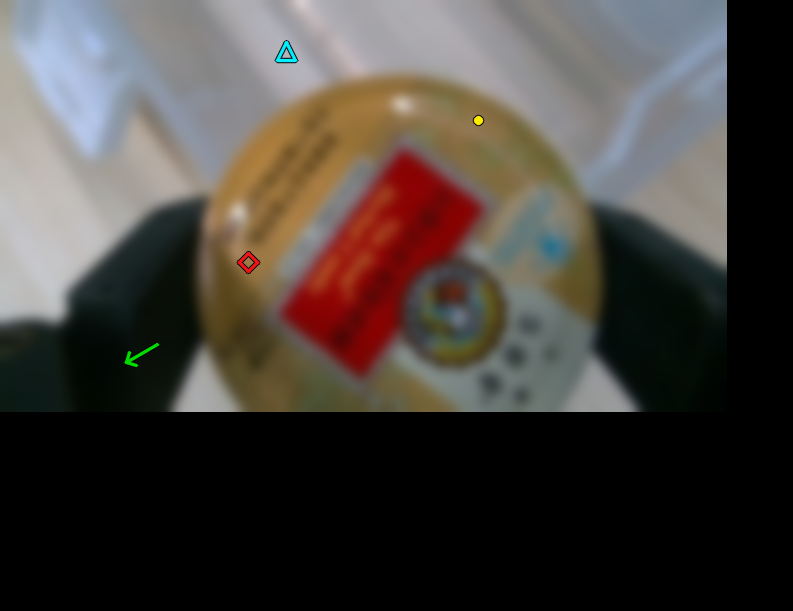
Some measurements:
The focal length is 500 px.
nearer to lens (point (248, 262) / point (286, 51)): point (248, 262)
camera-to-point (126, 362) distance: 62 mm
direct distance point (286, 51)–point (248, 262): 211 mm
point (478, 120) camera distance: 77 mm
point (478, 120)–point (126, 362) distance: 60 mm
